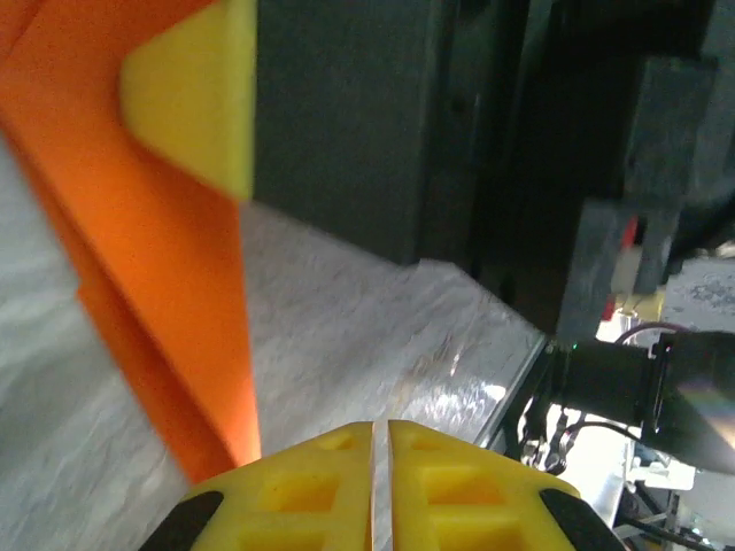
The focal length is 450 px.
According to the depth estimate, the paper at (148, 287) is 11cm from the camera.
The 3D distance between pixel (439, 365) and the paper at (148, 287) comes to 15cm.
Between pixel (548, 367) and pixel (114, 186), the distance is 32cm.
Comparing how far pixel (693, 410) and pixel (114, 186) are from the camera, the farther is pixel (693, 410).
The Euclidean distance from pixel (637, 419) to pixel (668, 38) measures 32cm.
